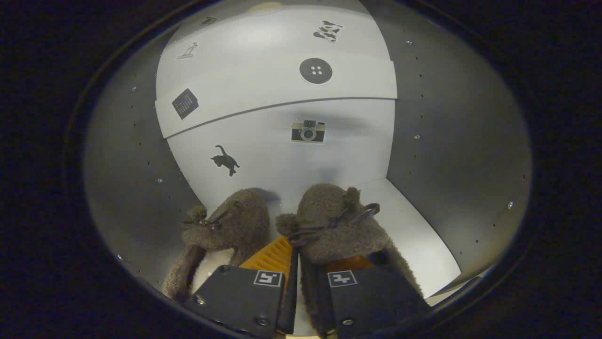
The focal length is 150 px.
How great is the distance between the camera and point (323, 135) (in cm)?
19.0

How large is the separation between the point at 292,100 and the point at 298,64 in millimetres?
54

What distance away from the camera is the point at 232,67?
0.117 meters

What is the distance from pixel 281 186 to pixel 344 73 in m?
0.203

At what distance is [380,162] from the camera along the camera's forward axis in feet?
0.764

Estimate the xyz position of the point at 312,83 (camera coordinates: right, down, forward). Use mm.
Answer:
(9, -118, 148)

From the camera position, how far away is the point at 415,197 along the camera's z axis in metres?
0.182

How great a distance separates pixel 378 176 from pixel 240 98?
0.833ft

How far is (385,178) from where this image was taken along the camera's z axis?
0.827ft

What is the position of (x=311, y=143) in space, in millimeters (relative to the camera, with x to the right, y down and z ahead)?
(7, -41, 194)

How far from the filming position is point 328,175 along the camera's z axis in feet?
0.748

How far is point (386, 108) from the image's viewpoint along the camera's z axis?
18.0cm

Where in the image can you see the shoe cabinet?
(451, 141)

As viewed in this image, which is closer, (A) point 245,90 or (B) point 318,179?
(A) point 245,90

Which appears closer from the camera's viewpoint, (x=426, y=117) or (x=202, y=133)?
(x=426, y=117)

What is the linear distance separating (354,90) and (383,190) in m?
0.183

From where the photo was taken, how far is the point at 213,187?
7.97 inches

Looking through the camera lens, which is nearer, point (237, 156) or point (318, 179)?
point (237, 156)
